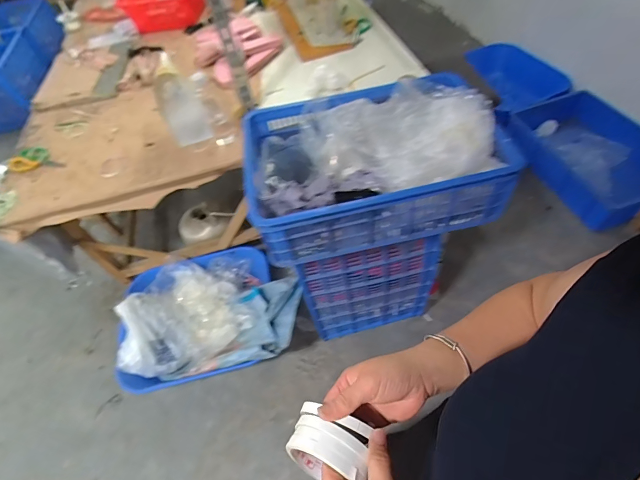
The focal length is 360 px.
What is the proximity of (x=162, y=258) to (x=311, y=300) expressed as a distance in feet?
2.338

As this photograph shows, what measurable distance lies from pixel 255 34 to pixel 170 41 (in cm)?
39.2

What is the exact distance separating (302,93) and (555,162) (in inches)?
48.26

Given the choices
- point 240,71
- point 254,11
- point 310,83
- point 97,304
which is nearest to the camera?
point 240,71

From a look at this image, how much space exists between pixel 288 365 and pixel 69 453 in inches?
30.62

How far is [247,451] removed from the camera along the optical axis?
1.189 m

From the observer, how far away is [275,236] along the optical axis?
0.773 meters

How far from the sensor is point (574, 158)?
5.262 feet

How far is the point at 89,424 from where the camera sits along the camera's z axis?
1271mm

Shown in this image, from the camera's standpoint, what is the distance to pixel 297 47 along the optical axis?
1.259 meters

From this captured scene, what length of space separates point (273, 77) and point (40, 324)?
1476 millimetres

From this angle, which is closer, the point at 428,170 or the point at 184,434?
the point at 428,170

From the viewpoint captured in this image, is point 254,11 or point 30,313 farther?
point 30,313

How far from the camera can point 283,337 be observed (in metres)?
1.196

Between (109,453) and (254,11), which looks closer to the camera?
(109,453)

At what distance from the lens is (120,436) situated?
1.211 m

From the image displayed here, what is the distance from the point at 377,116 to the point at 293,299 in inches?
25.76

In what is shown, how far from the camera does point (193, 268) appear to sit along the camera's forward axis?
143.2 cm

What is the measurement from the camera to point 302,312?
4.318ft

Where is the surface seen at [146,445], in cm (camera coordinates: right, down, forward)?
(-58.5, 69.3, 120.9)

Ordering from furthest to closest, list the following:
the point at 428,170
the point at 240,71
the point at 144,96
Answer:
1. the point at 144,96
2. the point at 240,71
3. the point at 428,170

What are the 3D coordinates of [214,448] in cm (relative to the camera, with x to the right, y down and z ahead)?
(-35.2, 69.6, 119.3)

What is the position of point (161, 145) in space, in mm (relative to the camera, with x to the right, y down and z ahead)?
(-442, -262, 998)
